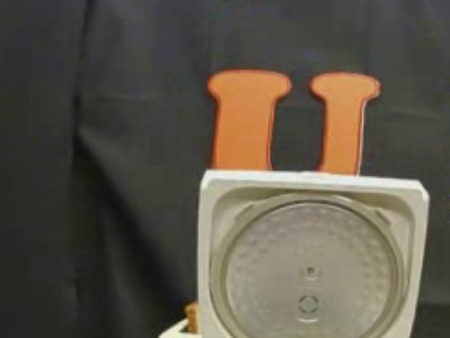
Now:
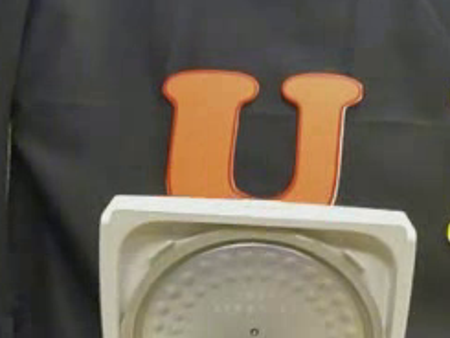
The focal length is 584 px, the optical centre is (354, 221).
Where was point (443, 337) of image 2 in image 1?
[448, 294]
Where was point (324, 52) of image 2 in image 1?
[345, 54]
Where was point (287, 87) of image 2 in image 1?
[315, 84]
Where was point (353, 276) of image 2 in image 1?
[384, 228]
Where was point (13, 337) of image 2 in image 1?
[74, 303]
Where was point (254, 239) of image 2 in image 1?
[311, 200]
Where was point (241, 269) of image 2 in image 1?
[302, 222]
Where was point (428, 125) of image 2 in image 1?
[435, 116]
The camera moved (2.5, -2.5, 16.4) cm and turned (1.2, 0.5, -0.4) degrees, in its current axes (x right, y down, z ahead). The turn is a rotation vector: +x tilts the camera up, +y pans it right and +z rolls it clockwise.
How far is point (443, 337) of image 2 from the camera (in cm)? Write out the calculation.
In image 1: (448, 294)
Lens distortion: too large to triangulate
Depth: about 86.9 cm
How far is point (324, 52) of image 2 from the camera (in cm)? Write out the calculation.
In image 1: (345, 54)
Lens distortion: too large to triangulate
Depth: about 90.5 cm
